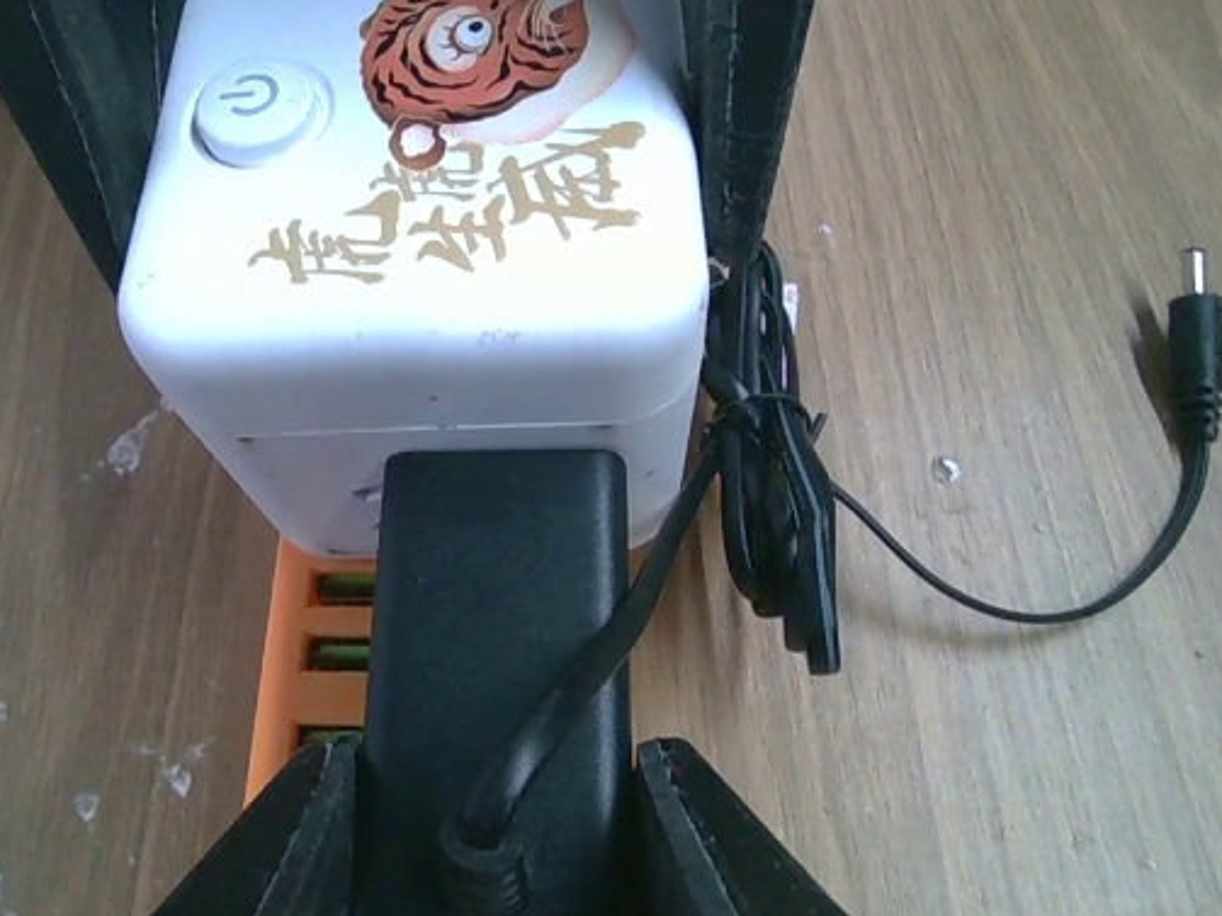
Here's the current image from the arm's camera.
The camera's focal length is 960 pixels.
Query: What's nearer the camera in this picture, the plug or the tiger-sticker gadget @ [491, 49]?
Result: tiger-sticker gadget
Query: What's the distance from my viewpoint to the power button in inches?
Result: 3.7
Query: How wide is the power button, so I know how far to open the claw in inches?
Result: 0.5
